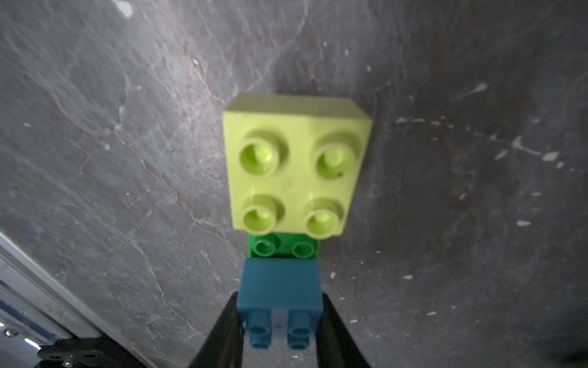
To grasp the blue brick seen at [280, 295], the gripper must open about 1.3 inches.
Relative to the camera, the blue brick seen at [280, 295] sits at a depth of 3.2 inches.
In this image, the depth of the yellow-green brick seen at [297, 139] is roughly 1.9 inches.
